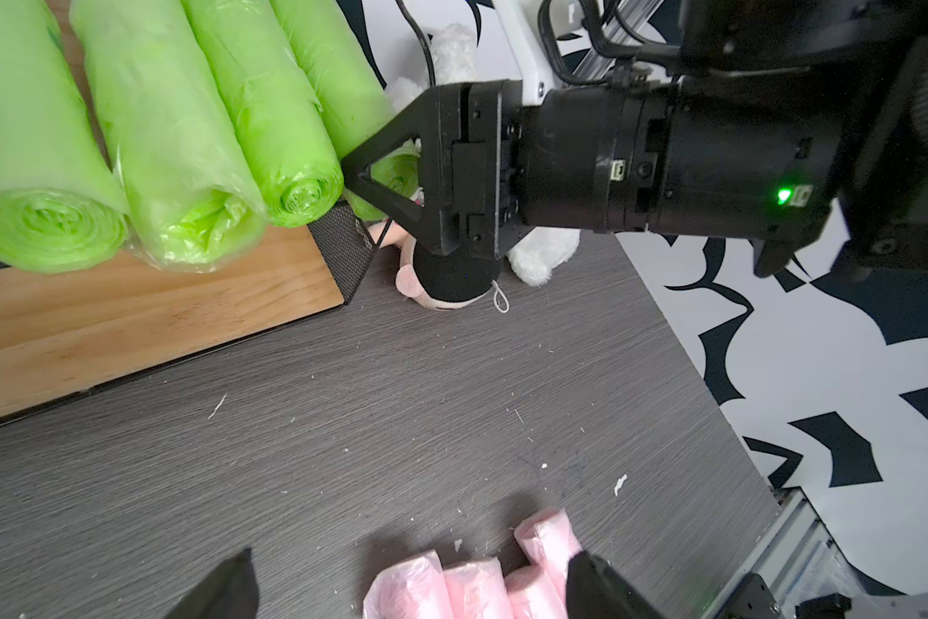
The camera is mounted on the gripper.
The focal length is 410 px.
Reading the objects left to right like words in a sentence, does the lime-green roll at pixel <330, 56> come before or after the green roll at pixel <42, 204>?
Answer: after
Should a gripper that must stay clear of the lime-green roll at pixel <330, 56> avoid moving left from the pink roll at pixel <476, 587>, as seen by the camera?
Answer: yes
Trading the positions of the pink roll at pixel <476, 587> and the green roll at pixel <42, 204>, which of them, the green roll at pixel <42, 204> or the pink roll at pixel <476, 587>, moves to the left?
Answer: the pink roll
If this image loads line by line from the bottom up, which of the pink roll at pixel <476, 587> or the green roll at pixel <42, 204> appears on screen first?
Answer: the pink roll
